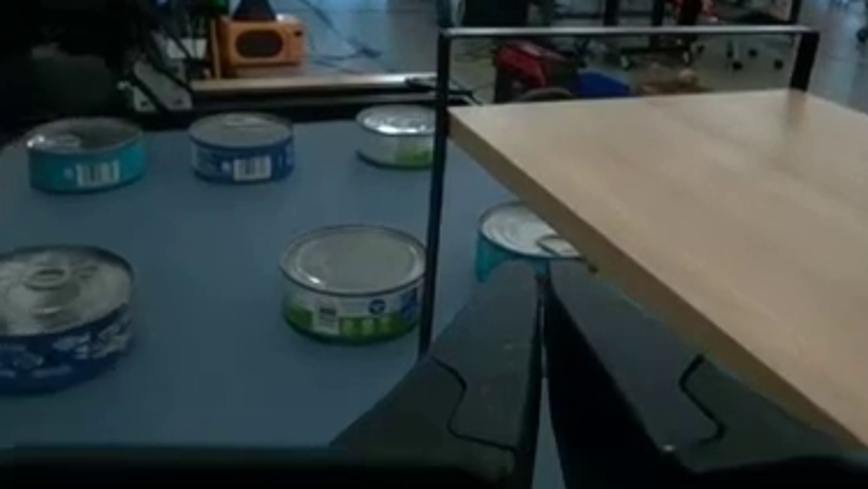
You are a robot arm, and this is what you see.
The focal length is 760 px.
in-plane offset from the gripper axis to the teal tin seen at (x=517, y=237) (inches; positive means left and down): (-1, 6)
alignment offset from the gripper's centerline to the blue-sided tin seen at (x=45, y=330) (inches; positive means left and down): (8, 5)
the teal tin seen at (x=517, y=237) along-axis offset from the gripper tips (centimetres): 33
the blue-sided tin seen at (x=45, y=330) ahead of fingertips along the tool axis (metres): 0.20
